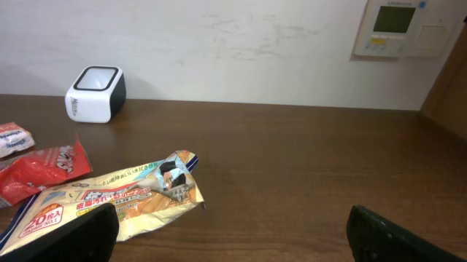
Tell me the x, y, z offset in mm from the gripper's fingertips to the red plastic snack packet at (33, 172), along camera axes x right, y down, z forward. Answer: (-244, 17, 194)
